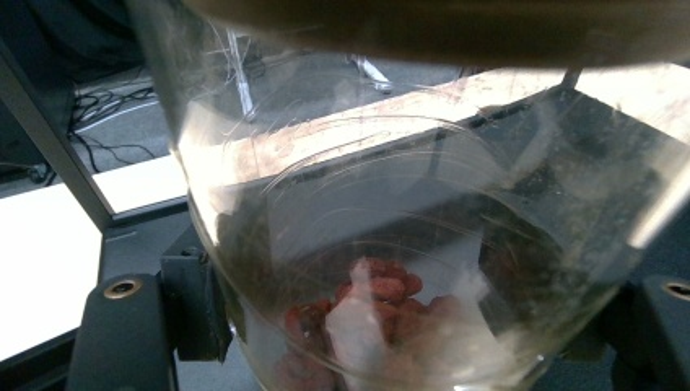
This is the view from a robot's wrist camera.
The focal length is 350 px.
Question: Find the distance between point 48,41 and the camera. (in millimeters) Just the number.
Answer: 1605

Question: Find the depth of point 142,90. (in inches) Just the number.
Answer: 76.9

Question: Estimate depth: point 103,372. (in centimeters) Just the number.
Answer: 4.8

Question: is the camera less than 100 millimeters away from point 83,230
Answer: No

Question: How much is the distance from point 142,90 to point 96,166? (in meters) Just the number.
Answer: 0.635

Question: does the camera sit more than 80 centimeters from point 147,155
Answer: Yes

